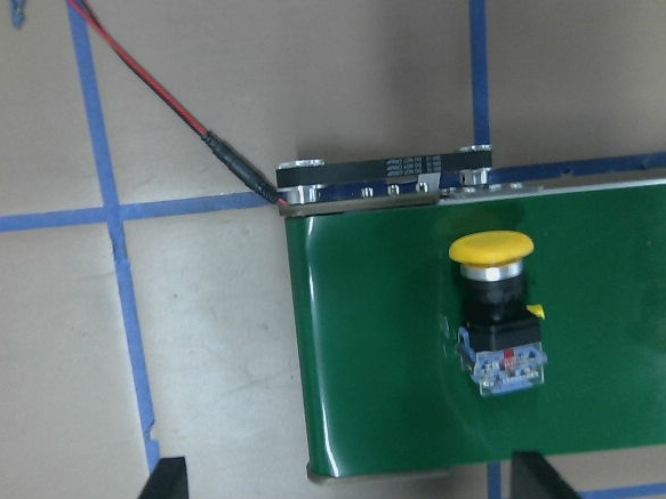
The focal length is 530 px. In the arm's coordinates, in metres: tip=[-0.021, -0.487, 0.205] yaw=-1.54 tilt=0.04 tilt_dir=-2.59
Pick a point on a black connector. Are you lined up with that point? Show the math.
Black connector: pixel (243, 170)
Spot straight below the gripper: (323, 348)
Gap right in the picture ≈ -0.044 m
Gap up in the picture ≈ 0.097 m
Picture right, in the arm's axes = (cos(yaw), sin(yaw)) = (cos(-1.54), sin(-1.54)) = (0.031, -1.000)
Picture up, in the arm's axes = (-sin(yaw), cos(yaw)) = (1.000, 0.031)
Move = gap right · picture right + gap up · picture up = -0.044 · (0.031, -1.000) + 0.097 · (1.000, 0.031) = (0.096, 0.047) m
Target = tip + move = (-0.021, -0.487) + (0.096, 0.047) = (0.075, -0.440) m
Length of the move = √(0.096² + 0.047²) = 0.107 m
Lined up (within 0.02 m)? 0.107 ≥ 0.02, so no
